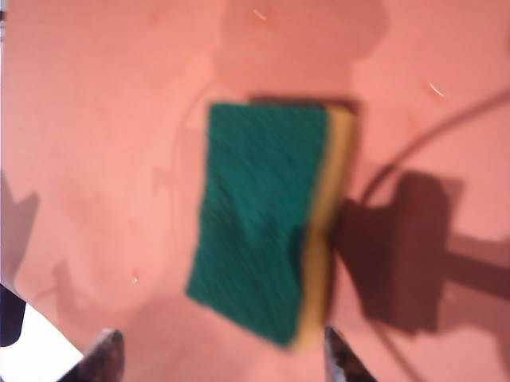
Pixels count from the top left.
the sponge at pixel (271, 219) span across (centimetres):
6.8
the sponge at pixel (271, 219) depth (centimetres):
16.6
